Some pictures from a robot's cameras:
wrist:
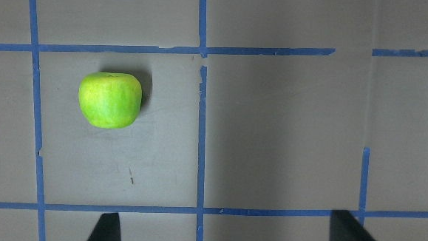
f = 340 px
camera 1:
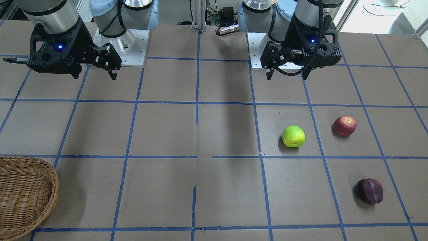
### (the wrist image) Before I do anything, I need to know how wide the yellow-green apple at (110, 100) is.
3.1 in.

